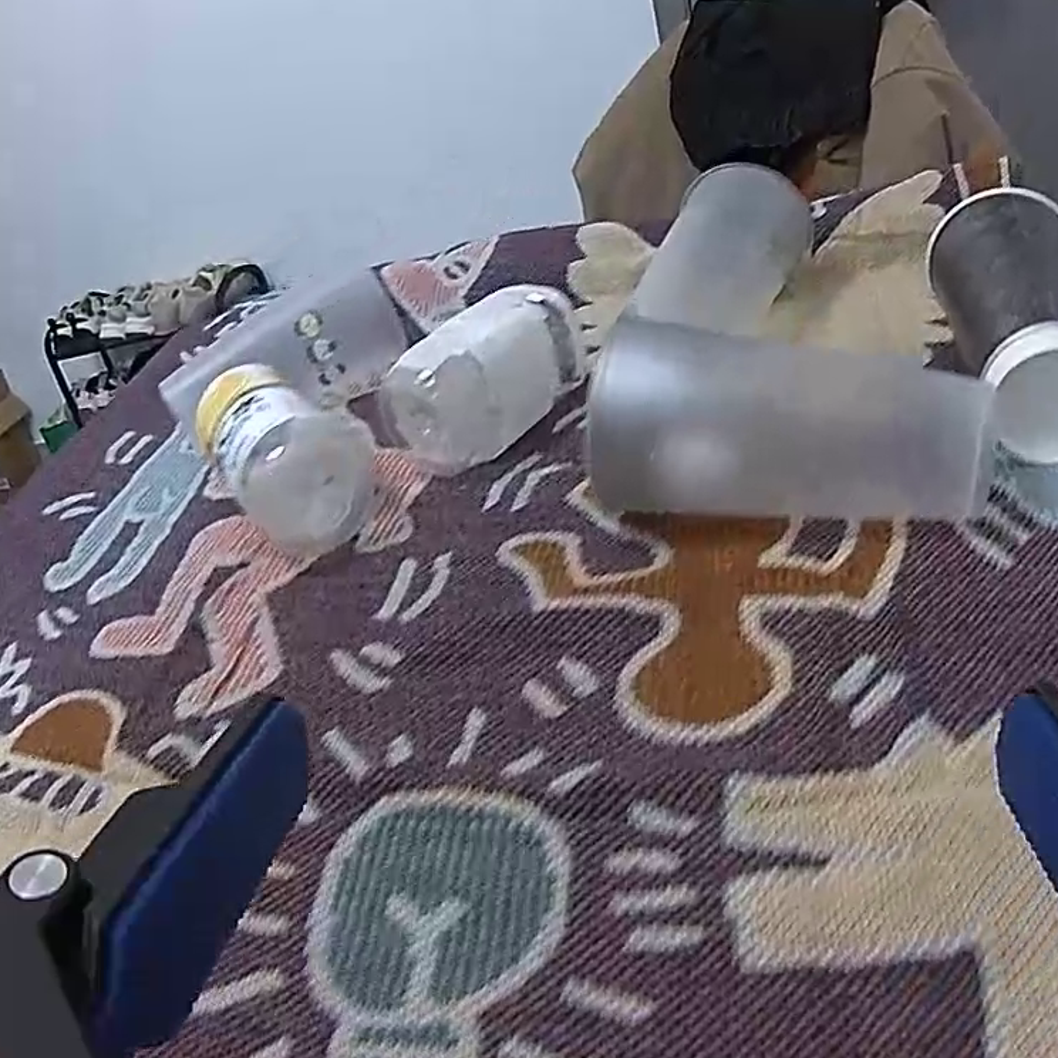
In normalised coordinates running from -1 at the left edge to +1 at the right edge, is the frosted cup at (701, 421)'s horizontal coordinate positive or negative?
positive
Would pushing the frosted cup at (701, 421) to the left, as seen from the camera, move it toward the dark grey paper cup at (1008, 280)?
no
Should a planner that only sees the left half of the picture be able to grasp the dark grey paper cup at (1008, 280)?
no
